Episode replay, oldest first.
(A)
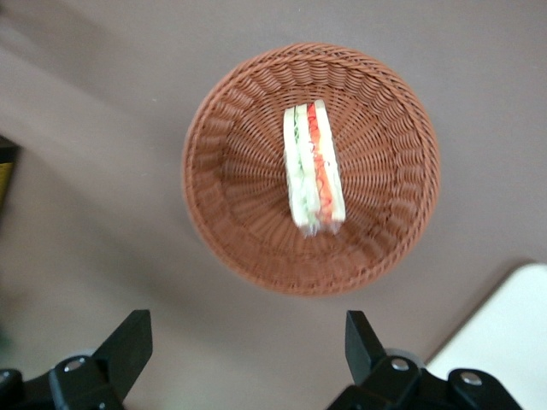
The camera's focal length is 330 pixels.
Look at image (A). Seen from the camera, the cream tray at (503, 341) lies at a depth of 466 mm.
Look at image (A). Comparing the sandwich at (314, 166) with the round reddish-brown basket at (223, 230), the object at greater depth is the round reddish-brown basket.
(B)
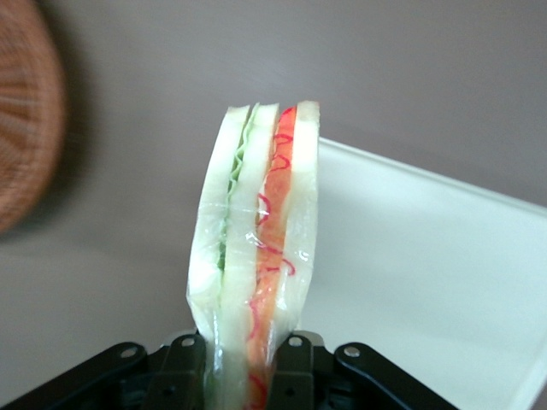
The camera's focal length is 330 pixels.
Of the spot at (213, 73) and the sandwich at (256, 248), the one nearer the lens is the sandwich at (256, 248).
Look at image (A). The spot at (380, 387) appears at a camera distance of 93 mm.
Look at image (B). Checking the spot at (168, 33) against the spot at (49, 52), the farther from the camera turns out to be the spot at (168, 33).
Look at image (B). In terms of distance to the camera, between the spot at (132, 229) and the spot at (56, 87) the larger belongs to the spot at (132, 229).
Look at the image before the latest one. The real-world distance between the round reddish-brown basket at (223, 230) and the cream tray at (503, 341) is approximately 423 mm.
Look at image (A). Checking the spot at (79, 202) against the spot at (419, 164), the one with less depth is the spot at (419, 164).
